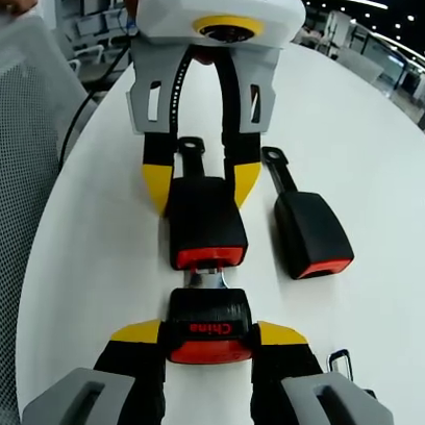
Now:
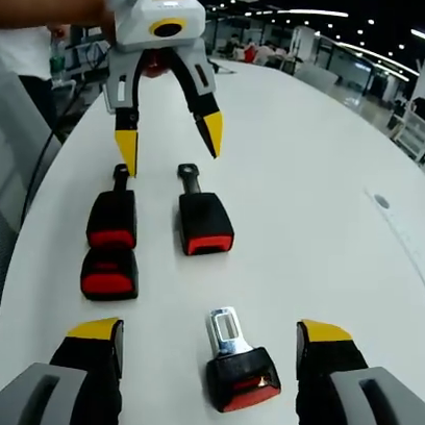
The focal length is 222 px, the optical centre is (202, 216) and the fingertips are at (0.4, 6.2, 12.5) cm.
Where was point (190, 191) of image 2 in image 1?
[284, 185]
